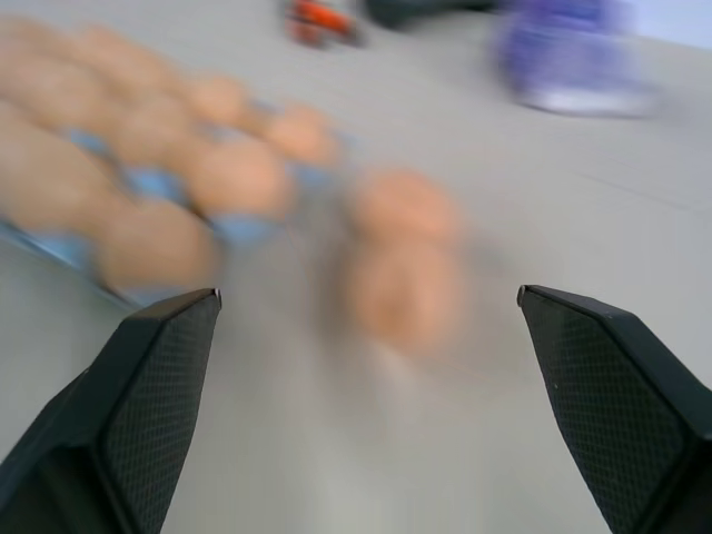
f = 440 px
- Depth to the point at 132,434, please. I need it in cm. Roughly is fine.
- 6 cm.
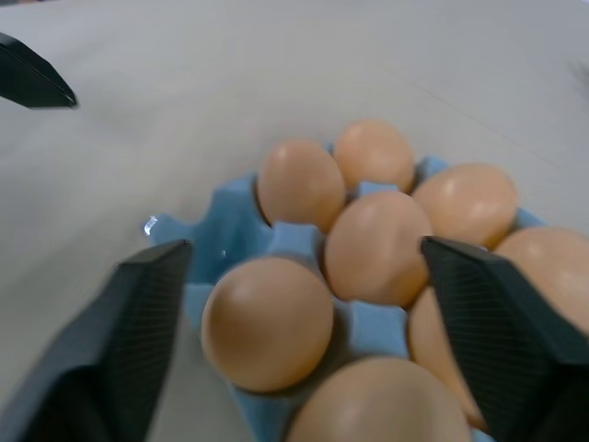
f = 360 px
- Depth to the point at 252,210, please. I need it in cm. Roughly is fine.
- 16 cm.
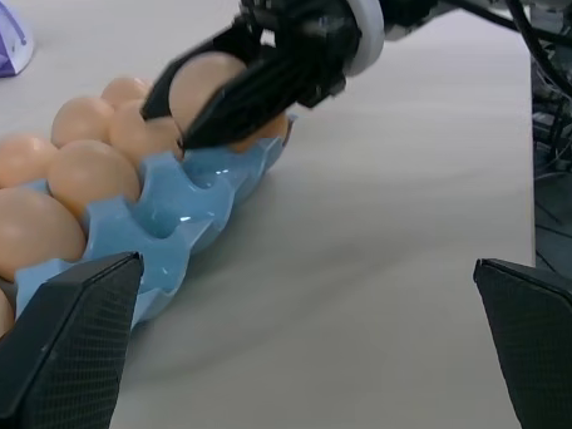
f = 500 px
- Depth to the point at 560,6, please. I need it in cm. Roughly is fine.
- 28 cm.
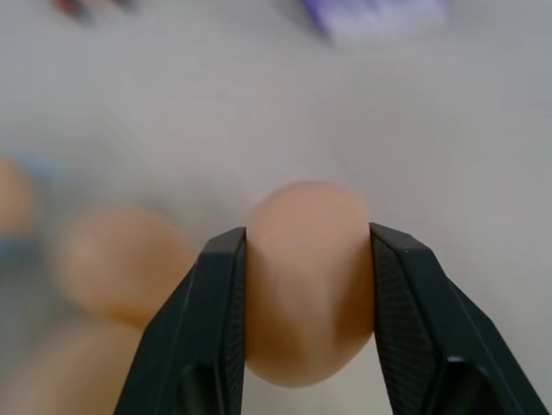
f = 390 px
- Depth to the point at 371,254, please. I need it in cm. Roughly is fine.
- 9 cm.
